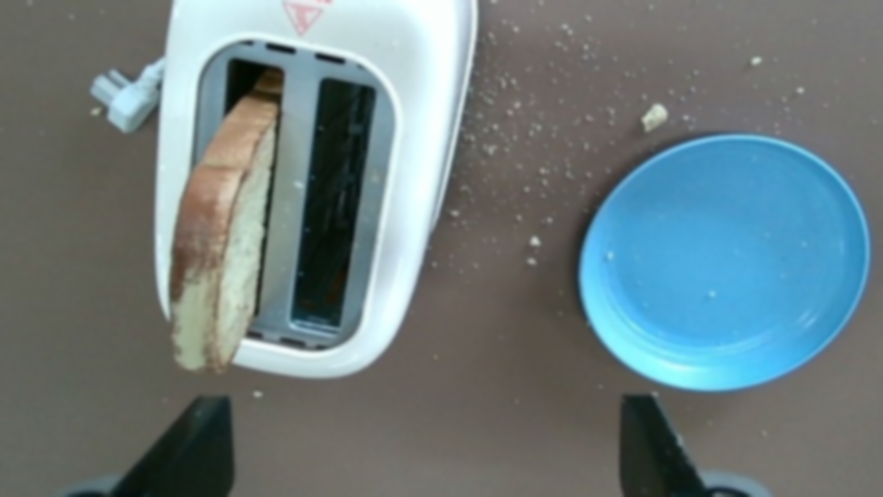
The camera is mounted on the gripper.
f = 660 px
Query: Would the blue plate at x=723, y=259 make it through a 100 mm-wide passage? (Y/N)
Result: N
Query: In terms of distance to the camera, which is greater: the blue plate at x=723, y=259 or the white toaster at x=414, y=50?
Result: the blue plate
